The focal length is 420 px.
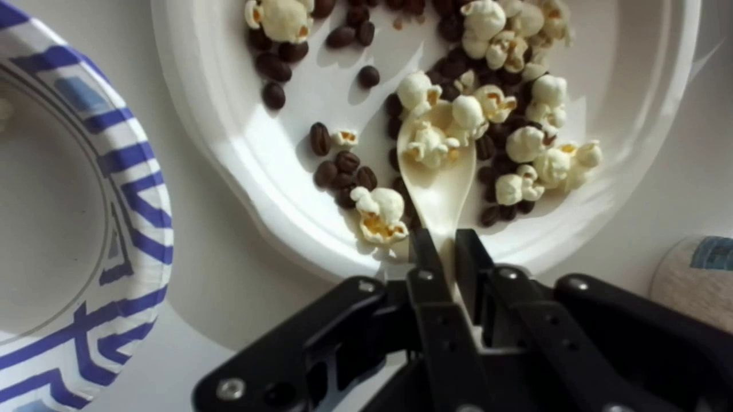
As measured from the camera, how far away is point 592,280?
0.399ft

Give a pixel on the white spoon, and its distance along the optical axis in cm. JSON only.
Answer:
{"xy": [441, 191], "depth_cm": 18.0}

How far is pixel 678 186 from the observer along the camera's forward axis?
23.4cm

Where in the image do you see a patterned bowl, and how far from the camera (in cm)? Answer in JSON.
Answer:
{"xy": [137, 188], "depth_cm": 12.2}

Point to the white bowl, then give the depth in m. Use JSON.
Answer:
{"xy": [177, 75], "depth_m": 0.141}

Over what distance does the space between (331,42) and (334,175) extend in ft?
0.169

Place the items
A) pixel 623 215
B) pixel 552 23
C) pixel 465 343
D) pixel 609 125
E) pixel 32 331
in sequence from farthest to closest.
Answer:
1. pixel 623 215
2. pixel 609 125
3. pixel 552 23
4. pixel 32 331
5. pixel 465 343

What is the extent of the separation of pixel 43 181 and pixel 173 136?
0.148 ft

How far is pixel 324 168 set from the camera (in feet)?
0.553

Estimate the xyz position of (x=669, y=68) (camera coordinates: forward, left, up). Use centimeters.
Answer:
(19.3, -13.8, 6.5)

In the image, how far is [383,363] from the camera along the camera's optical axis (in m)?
0.126

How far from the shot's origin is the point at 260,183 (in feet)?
0.503

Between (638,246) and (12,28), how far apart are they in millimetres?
281

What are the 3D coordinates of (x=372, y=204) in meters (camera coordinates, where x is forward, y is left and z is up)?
(0.171, -0.001, 0.002)

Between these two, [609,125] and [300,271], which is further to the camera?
[609,125]

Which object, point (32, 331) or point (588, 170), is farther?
point (588, 170)

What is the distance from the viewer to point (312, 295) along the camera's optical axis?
0.187m

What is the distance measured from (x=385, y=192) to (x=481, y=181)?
0.051 m

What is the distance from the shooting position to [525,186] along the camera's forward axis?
193 mm

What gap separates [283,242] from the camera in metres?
0.163
